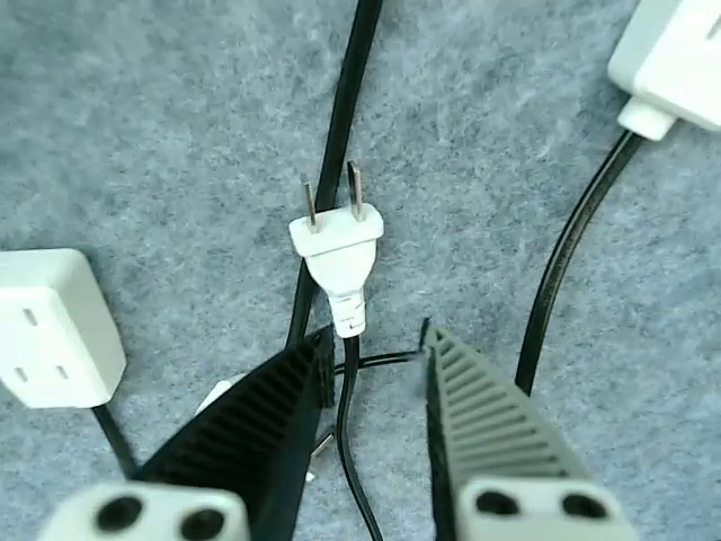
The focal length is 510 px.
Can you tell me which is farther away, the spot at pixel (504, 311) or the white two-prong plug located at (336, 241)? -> spot at pixel (504, 311)
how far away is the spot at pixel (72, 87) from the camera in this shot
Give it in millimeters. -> 125
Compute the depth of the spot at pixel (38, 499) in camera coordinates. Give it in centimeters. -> 21.2
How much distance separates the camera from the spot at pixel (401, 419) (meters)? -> 0.191
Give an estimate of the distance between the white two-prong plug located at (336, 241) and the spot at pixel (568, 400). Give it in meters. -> 0.115
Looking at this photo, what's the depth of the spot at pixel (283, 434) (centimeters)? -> 9.5
